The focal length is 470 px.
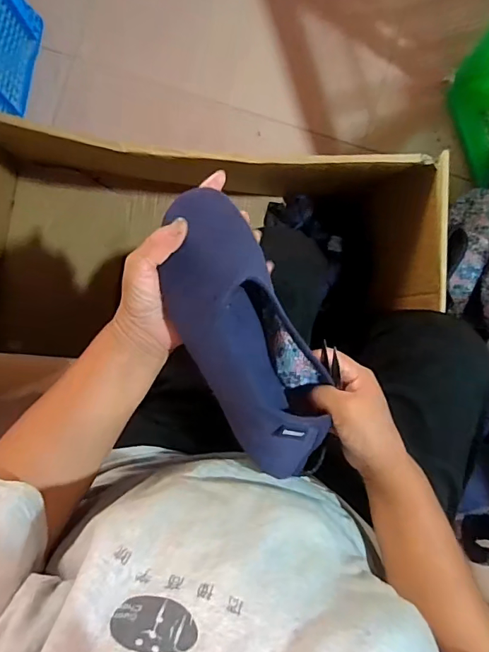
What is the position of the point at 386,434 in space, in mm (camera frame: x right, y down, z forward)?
(127, 97, 418)

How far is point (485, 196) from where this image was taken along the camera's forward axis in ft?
2.68

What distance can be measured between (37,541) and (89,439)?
0.09 meters

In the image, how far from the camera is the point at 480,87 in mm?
877

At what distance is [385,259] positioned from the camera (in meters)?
0.77

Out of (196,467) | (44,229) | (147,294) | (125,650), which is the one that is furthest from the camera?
(44,229)

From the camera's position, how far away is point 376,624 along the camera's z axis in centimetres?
29.4

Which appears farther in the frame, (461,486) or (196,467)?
(461,486)

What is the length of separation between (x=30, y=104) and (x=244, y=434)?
84.7cm

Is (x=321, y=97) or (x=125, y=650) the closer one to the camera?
(x=125, y=650)

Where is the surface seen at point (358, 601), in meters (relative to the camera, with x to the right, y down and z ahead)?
(0.079, 0.192, 0.324)

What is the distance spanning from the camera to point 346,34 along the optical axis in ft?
3.07

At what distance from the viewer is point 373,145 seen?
0.96 metres

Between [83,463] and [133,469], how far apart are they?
91mm

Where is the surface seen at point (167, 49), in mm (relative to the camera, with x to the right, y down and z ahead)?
(-163, -588, 992)

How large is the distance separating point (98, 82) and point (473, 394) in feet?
2.98

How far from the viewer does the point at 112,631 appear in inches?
9.16

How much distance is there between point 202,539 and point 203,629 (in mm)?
72

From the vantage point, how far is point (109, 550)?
0.877ft

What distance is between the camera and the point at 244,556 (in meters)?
0.31

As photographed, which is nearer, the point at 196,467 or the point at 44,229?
the point at 196,467

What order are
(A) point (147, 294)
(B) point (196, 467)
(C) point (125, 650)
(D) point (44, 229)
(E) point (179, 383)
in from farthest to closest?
(D) point (44, 229), (E) point (179, 383), (B) point (196, 467), (A) point (147, 294), (C) point (125, 650)

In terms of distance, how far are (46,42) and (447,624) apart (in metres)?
1.12
